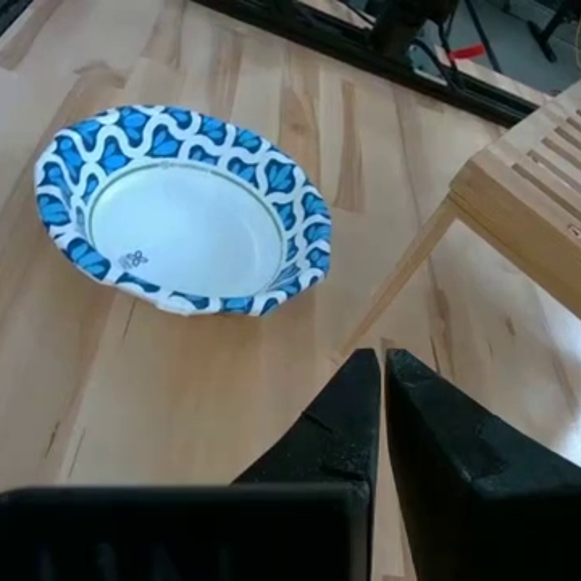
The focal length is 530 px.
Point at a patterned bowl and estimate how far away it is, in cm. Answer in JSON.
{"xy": [184, 212], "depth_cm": 36.0}
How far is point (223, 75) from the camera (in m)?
0.511
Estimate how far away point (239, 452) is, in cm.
27.4
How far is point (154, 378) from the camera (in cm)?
28.3
